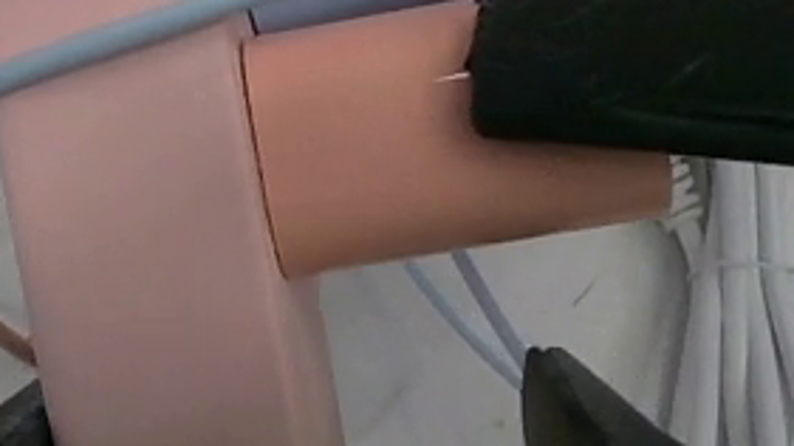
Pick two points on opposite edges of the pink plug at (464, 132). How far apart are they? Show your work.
True span ≈ 2.5 cm
Edge pixels: (443, 7), (483, 243)
Span in pixels = √((483 − 443)² + (243 − 7)²) = 239 px
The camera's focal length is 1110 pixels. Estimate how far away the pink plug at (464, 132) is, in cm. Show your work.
Distance from the camera = focal length × true span / span in pixels = 1110 × 2.5 / 239 = 11.6 cm
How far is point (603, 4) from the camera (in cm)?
10.1
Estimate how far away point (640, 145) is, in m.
0.103
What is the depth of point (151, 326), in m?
0.110
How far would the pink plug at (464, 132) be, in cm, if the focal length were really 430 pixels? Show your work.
Distance from the camera = focal length × true span / span in pixels = 430 × 2.5 / 239 = 4.5 cm
